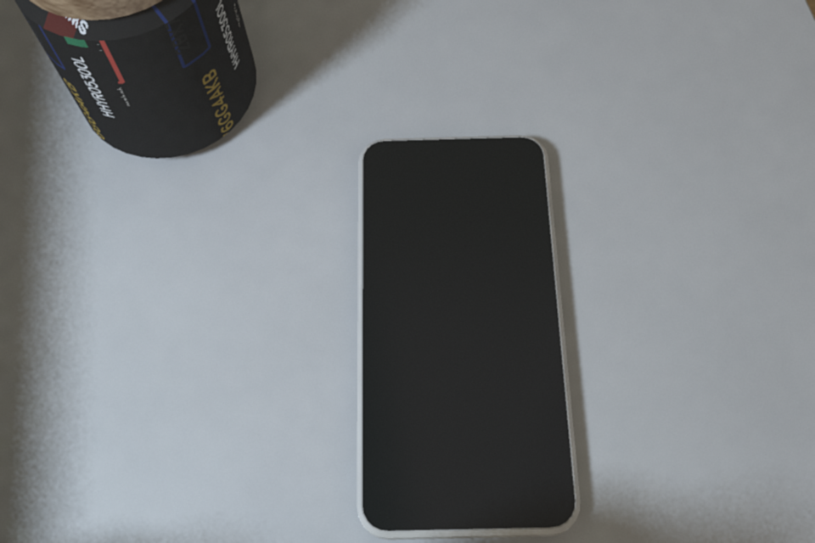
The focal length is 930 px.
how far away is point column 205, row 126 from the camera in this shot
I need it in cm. 37.0 cm
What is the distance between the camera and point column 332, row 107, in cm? 39.5 cm
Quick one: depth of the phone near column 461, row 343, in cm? 34.2 cm
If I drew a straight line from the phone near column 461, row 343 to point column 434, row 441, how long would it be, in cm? 3.8 cm
